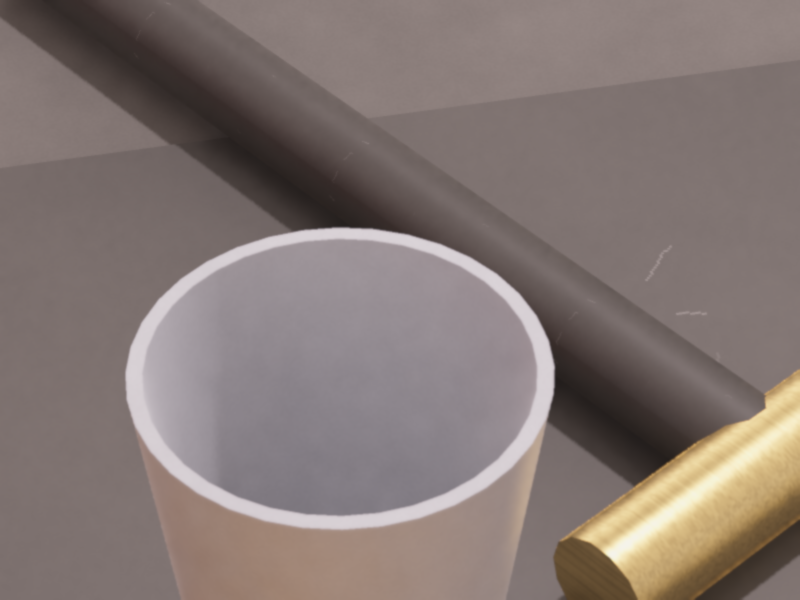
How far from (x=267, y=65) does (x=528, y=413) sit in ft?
0.68

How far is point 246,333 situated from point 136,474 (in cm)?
9.6

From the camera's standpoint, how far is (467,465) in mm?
531

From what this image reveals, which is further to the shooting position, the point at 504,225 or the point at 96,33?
the point at 96,33

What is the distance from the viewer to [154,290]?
65.0cm

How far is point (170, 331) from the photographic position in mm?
501

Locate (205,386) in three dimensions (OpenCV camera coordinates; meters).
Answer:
(-0.038, 0.017, 0.518)

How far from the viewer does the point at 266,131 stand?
0.67 meters

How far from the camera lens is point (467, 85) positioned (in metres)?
0.71

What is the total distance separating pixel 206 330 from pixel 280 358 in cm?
2.2

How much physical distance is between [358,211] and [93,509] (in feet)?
0.34

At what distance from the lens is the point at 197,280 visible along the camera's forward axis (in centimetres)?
50.5

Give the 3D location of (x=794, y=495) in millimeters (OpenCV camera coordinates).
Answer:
(86, 43, 576)

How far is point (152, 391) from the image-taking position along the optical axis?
1.621 feet

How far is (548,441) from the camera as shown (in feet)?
2.01

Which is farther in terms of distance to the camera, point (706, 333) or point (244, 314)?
point (706, 333)

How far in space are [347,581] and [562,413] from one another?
0.16 meters

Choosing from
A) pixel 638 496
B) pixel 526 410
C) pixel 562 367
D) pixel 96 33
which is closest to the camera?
pixel 526 410

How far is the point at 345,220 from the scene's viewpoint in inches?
25.83

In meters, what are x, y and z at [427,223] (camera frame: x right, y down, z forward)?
(0.007, -0.018, 0.634)

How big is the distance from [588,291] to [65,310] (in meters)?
0.13

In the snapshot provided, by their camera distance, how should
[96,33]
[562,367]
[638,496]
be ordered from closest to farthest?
[638,496] < [562,367] < [96,33]

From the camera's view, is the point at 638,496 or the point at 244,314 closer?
the point at 244,314
